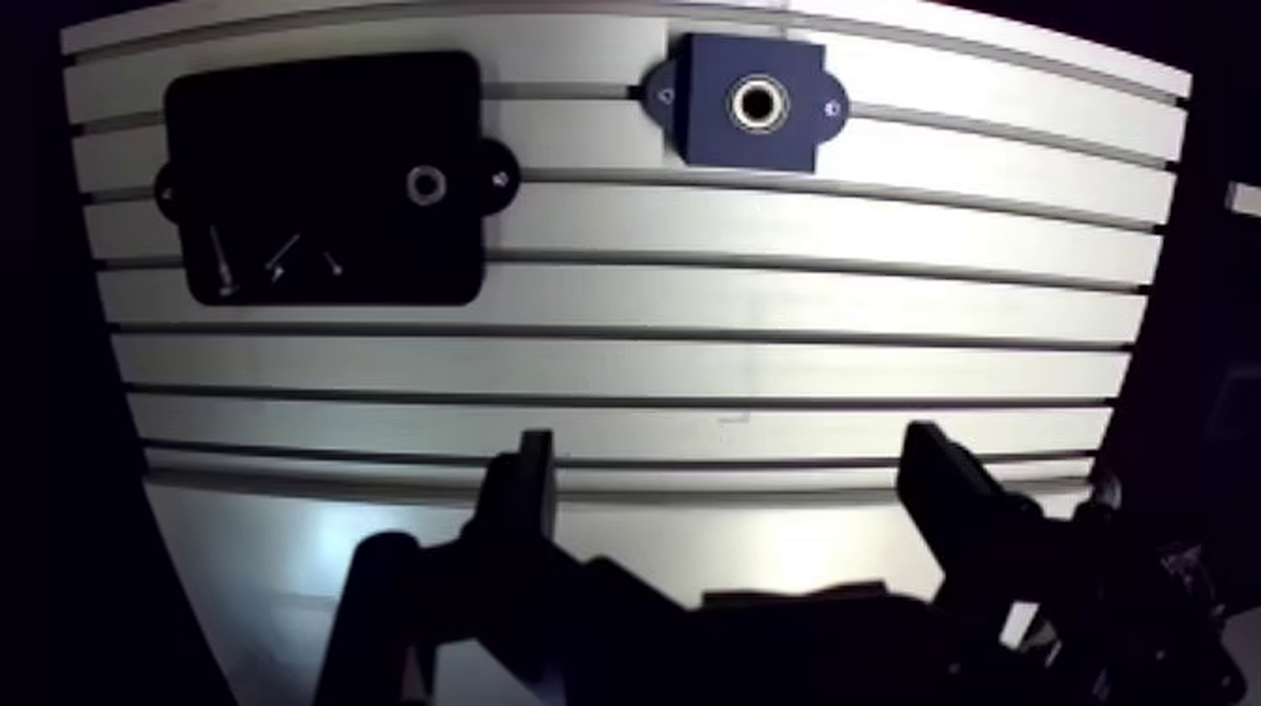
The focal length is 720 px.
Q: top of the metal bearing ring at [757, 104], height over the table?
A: 0.026 metres
